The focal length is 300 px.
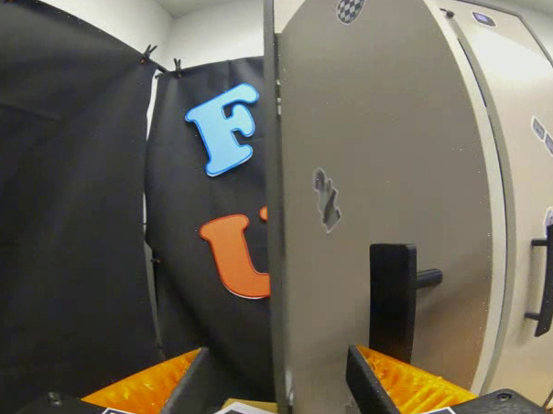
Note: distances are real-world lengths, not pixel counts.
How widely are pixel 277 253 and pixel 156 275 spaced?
2.511ft

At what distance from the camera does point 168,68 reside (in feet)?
3.36

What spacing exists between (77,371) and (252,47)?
1791 mm

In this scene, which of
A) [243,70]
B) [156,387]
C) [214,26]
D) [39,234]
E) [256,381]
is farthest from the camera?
[214,26]

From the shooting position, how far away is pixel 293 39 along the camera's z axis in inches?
12.69

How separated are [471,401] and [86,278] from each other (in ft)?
2.76

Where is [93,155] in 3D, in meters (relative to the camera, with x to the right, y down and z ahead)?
(-0.519, -0.171, 0.706)

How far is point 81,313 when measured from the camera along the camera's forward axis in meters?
0.61

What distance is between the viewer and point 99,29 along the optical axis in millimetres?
620

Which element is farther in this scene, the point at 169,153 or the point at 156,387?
the point at 169,153

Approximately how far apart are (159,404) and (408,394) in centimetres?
9.3

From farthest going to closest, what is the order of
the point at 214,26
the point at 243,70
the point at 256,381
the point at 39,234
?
the point at 214,26 > the point at 243,70 > the point at 256,381 > the point at 39,234

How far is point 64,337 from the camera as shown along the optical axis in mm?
537

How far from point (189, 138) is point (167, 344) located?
836 millimetres

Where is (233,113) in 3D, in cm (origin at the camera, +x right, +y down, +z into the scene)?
(-15.1, -36.9, 96.2)

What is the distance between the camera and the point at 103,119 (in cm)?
73.3

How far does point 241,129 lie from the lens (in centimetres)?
95.3

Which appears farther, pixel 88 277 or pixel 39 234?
pixel 88 277

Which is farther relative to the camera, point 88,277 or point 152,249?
point 152,249

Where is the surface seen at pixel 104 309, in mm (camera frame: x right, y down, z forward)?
(-498, 329, 691)

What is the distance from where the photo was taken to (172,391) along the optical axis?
0.09 meters

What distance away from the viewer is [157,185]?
0.93 metres

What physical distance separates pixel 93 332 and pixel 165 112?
0.87m
